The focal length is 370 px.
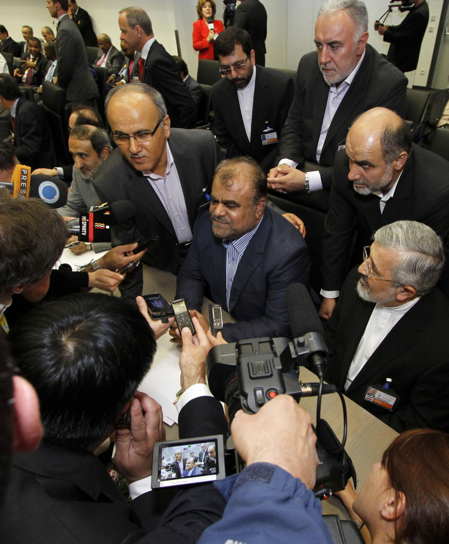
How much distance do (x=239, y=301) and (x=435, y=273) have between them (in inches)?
36.3

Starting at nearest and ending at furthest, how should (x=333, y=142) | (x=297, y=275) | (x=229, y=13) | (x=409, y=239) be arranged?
(x=409, y=239), (x=297, y=275), (x=333, y=142), (x=229, y=13)

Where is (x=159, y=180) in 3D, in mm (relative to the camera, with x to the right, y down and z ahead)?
(-384, -542, 2168)

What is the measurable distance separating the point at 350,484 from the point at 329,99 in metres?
2.13

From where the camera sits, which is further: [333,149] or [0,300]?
[333,149]

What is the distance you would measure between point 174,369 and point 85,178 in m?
1.82

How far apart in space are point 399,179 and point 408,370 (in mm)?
961

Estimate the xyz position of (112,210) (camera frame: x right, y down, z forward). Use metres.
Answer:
(-0.53, -0.29, 1.73)

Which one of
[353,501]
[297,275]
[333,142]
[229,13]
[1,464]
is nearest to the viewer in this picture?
[1,464]

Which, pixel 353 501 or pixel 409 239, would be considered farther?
pixel 409 239

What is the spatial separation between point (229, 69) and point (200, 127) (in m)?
1.22

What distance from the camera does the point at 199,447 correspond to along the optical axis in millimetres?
907

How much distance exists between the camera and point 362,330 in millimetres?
1719

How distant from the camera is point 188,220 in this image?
7.60ft

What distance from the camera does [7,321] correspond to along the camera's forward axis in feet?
4.63

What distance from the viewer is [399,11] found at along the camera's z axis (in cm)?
530

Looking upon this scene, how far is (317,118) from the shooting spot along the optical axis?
237 centimetres

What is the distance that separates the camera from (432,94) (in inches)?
124

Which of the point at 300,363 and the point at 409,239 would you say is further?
the point at 409,239

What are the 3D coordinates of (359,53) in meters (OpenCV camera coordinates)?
(0.78, -1.26, 2.11)

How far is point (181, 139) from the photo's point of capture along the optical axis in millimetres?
2246

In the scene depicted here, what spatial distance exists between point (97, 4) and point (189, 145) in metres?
7.33

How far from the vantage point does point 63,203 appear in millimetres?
1730
